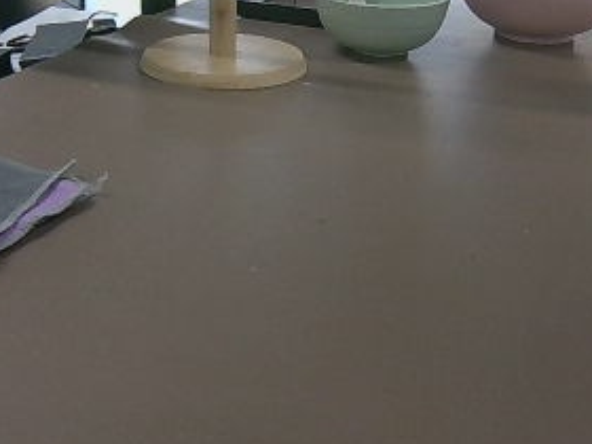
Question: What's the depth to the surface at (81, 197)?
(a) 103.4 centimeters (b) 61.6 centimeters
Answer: (b) 61.6 centimeters

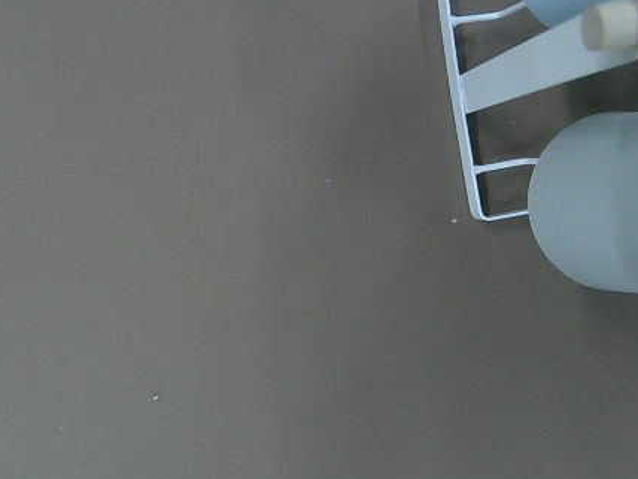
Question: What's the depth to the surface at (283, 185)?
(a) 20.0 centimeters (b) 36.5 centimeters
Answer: (b) 36.5 centimeters

